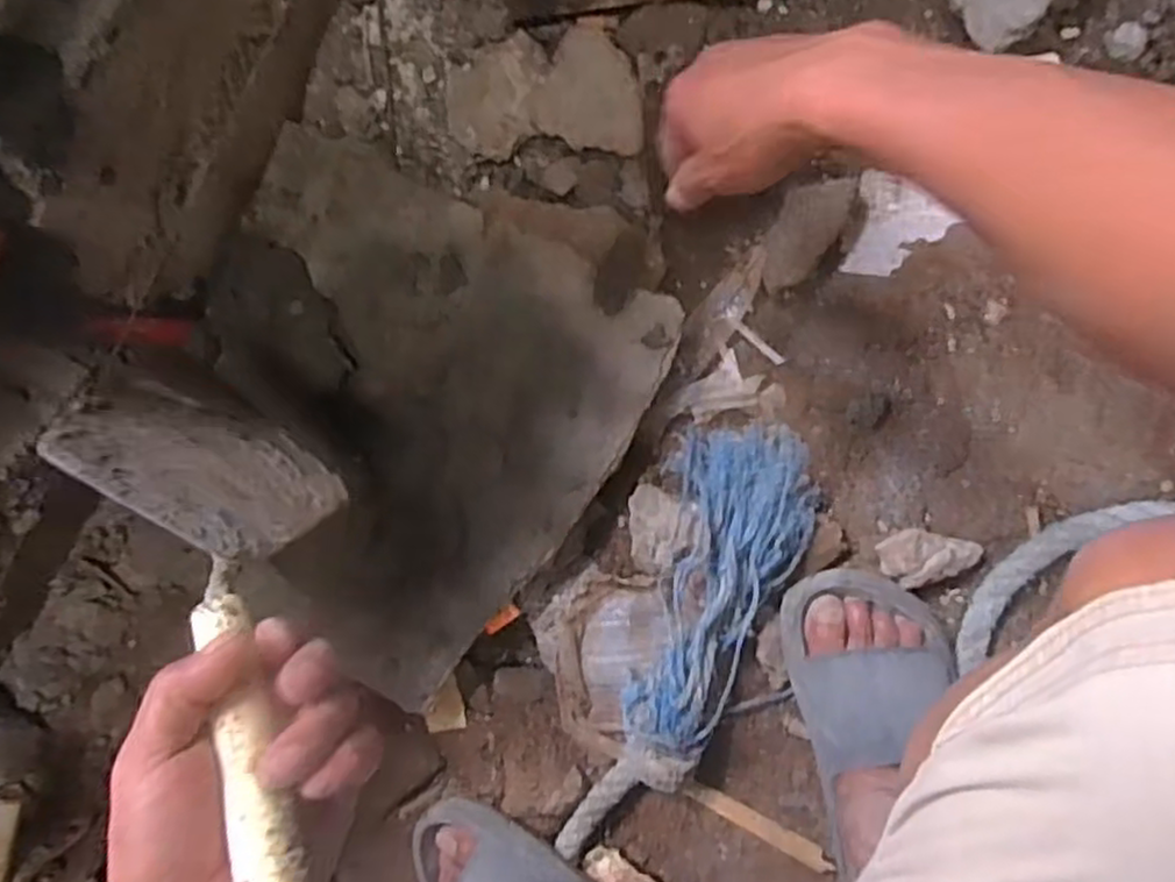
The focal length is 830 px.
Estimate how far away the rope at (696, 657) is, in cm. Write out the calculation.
Edges: (715, 428), (577, 862)
Real size: about 35.9 cm
Apparent size = sqrt((715 - 577)^2 + (862 - 428)^2) = 455 px
Depth = focal length * real size / apparent size = 830 * 35.9 / 455 = 65.5 cm
